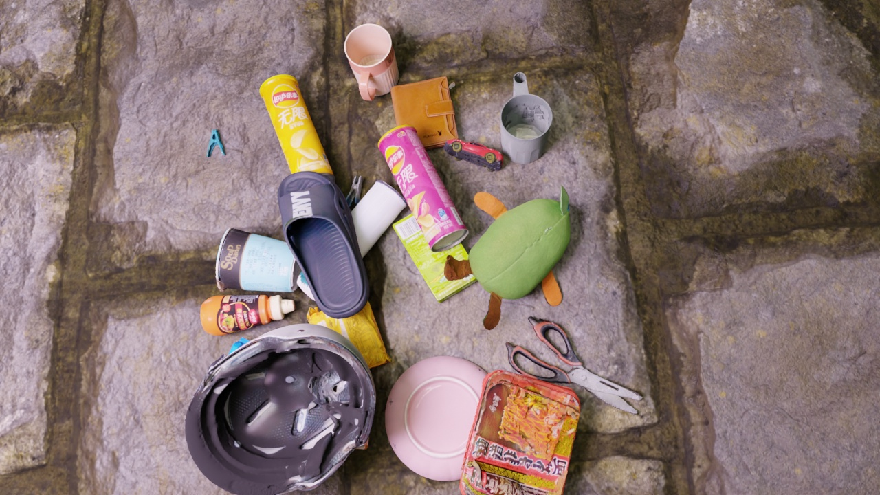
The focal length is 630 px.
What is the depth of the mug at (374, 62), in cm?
112.2
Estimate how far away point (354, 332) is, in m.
1.008
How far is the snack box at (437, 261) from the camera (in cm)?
106.3
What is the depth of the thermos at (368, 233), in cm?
105.8
